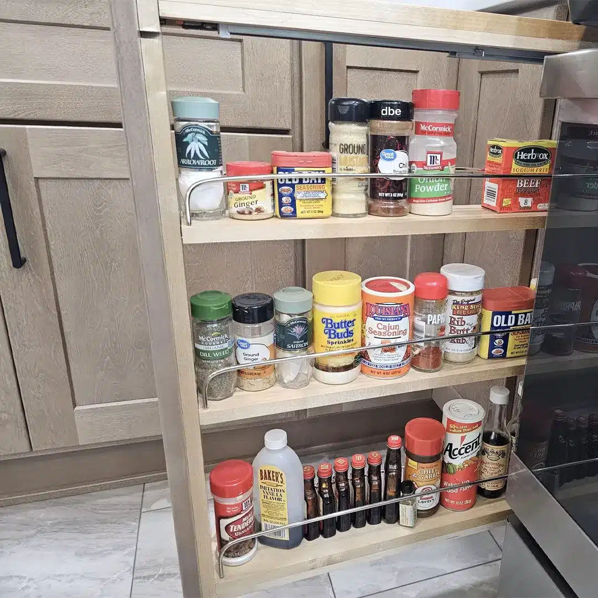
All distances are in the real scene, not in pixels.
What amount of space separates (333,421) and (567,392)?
885 mm

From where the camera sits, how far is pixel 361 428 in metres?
1.51

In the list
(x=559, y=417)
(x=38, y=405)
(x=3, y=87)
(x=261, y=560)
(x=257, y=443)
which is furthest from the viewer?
(x=257, y=443)

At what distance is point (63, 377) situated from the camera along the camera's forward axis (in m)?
1.20

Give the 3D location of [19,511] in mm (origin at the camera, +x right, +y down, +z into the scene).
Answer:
(-719, 546, 1287)

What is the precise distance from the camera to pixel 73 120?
3.45 feet

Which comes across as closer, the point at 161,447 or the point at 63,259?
the point at 63,259

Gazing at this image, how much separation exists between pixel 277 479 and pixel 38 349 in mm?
689

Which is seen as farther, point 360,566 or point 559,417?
point 360,566

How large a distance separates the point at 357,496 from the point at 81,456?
81 centimetres

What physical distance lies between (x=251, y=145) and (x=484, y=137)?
21.3 inches

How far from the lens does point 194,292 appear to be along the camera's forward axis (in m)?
1.21

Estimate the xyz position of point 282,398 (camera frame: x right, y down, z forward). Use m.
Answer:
(-0.02, 0.15, 0.74)

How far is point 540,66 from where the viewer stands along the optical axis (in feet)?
3.09

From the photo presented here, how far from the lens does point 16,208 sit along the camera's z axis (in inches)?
42.1

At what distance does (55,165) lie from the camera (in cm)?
106

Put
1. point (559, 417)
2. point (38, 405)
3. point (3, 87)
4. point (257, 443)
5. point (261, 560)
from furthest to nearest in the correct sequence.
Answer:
point (257, 443) → point (38, 405) → point (3, 87) → point (261, 560) → point (559, 417)

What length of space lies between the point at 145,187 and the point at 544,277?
531 mm

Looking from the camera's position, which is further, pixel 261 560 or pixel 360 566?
pixel 360 566

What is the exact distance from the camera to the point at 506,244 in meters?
1.14

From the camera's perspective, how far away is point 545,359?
27.4 inches

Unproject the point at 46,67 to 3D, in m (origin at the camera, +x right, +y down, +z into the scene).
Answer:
(-0.51, -0.47, 1.01)

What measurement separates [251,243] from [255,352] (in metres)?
0.50
